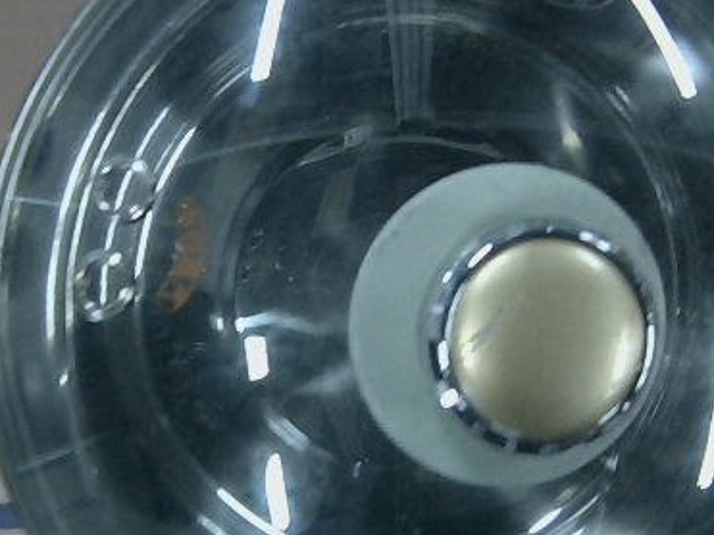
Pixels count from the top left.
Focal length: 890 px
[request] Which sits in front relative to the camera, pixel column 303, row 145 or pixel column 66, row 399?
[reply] Pixel column 66, row 399.
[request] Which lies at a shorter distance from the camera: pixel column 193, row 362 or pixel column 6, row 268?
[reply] Pixel column 6, row 268.
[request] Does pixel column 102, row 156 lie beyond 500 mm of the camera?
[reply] No.
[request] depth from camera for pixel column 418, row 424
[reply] 186 mm.
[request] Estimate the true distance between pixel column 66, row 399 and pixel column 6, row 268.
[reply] 36 mm.
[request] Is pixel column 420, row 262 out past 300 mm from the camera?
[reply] No.
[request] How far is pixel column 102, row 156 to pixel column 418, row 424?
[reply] 109 mm.
